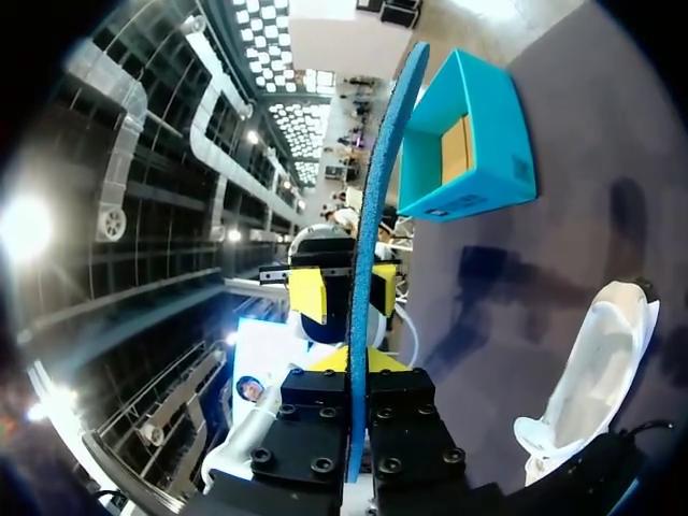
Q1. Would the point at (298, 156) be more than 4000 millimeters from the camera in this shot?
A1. yes

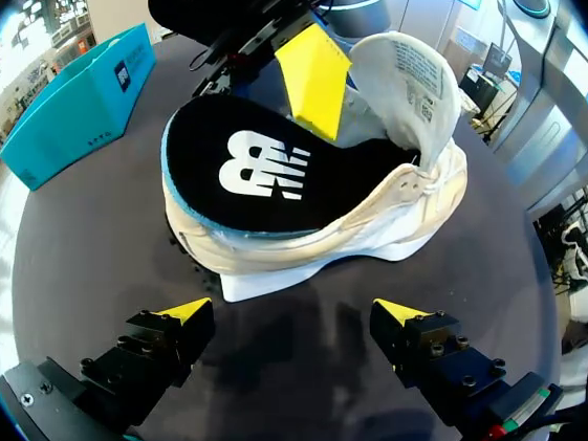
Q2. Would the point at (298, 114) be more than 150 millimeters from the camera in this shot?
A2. no

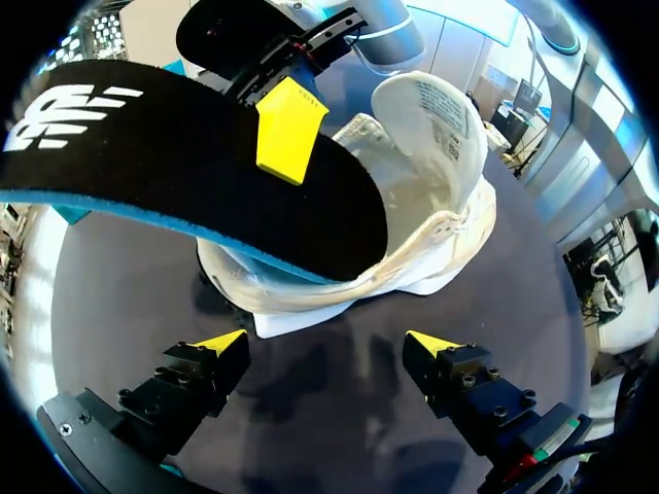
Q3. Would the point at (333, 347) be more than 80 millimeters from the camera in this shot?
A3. yes

